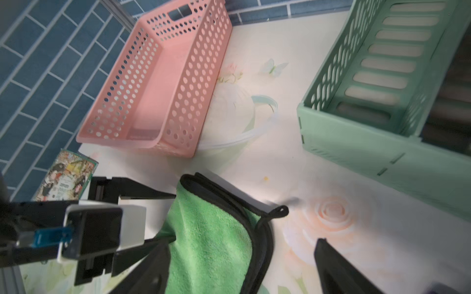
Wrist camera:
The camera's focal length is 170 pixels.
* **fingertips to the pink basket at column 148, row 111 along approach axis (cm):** 35
